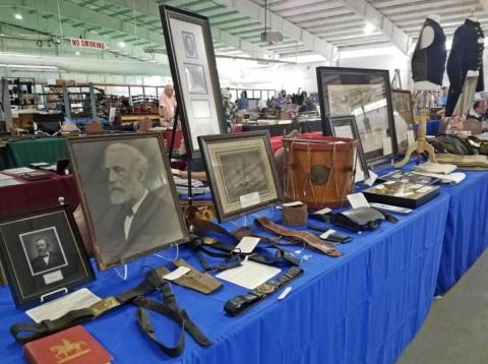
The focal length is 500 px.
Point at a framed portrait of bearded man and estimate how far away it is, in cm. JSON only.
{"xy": [127, 195], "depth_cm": 181.9}
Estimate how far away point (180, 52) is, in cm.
229.3
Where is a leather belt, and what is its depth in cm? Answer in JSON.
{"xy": [87, 313], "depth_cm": 153.1}
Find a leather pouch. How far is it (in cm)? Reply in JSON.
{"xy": [359, 219], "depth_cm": 222.9}
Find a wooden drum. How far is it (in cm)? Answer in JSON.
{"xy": [319, 170], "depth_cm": 242.5}
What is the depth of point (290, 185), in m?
2.519
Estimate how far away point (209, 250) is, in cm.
201.1
